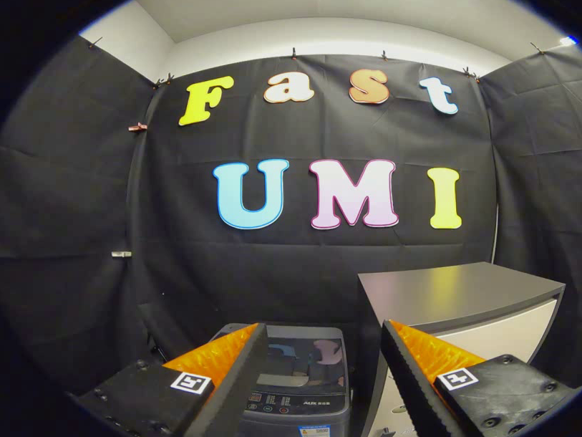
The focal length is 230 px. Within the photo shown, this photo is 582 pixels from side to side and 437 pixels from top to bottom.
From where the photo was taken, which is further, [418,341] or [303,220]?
[303,220]

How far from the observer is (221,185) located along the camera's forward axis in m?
0.968

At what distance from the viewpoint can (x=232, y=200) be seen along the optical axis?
37.72 inches

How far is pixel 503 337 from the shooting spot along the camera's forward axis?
0.208m

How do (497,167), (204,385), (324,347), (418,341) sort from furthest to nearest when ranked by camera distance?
(497,167) → (324,347) → (418,341) → (204,385)

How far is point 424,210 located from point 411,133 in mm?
404

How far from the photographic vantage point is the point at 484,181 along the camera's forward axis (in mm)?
817

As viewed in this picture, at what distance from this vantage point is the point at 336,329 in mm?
620

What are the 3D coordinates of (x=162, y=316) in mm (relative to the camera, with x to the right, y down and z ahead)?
(-684, 550, 972)

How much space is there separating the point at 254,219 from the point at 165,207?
0.461m

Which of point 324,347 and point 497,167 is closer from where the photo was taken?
point 324,347

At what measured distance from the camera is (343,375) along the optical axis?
1.368 ft

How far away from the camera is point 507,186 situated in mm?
744

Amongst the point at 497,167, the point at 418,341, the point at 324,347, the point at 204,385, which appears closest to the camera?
the point at 204,385

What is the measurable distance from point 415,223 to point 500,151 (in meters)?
0.666

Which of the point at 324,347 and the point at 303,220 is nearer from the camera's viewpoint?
the point at 324,347

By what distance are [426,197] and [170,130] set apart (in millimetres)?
1293

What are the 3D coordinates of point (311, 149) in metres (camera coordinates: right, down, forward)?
(0.077, -0.333, 0.945)

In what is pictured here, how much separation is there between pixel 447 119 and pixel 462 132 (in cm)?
10.4

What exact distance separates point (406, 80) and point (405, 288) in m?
1.140

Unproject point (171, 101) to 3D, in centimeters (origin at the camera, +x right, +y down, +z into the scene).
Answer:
(-71.6, -76.7, 105.8)

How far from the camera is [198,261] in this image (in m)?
0.962

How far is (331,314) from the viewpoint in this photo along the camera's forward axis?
88.8 cm
